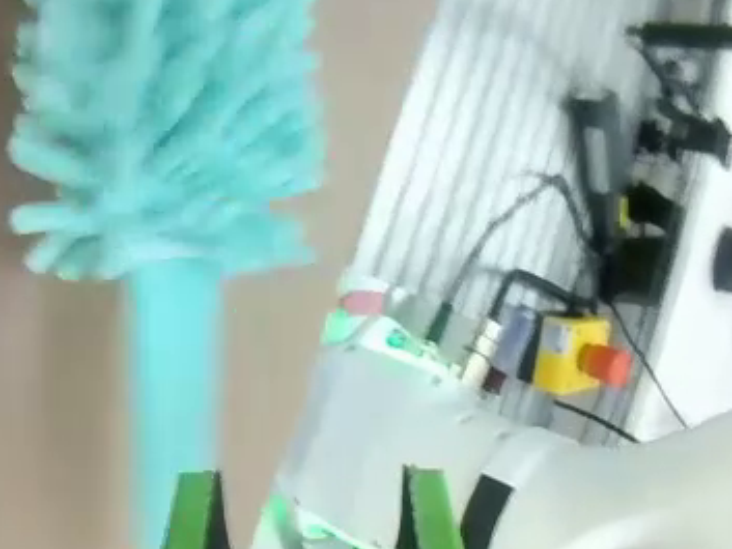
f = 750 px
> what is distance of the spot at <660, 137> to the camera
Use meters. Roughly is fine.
0.84 m
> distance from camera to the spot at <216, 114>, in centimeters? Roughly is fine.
25 cm
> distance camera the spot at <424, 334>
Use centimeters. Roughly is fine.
59 cm
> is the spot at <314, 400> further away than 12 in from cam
Yep
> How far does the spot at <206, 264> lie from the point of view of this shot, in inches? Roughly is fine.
10 in
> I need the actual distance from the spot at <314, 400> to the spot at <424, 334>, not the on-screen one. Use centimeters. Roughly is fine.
11 cm
